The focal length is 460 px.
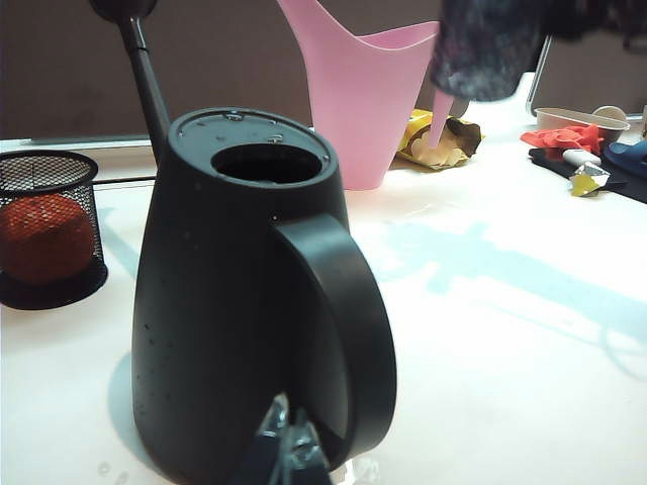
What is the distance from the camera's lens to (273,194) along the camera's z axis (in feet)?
0.60

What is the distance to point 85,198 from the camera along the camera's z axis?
35.2 centimetres

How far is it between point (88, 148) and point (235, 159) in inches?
21.29

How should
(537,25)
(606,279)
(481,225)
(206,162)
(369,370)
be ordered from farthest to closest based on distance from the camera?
(481,225)
(606,279)
(537,25)
(206,162)
(369,370)

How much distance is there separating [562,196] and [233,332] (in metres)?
0.63

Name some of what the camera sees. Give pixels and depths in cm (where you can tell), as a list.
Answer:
- cup [484, 45]: 32.2 cm
- kettle [253, 304]: 19.4 cm
- black mesh basket [47, 227]

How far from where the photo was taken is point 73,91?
0.61 m

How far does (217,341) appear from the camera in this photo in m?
0.20

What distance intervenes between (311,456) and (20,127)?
69.2 cm

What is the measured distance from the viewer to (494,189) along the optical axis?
685 mm

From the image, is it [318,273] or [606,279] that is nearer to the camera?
[318,273]

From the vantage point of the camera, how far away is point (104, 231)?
18.09 inches

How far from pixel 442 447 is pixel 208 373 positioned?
0.16m

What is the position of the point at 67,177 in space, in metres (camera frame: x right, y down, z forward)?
(-0.217, -0.054, 0.378)

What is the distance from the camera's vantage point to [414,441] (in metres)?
0.28

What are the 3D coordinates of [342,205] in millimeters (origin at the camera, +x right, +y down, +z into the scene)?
(5, -18, 217)

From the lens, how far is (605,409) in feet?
1.05

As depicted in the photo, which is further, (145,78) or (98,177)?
(98,177)
